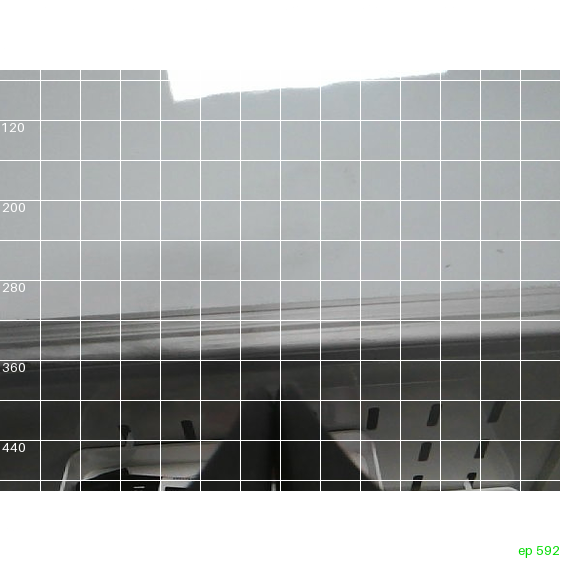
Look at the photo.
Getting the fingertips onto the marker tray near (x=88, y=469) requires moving 5 inches left, 6 inches down and 7 inches forward.
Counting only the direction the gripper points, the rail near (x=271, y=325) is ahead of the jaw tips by 3 inches.
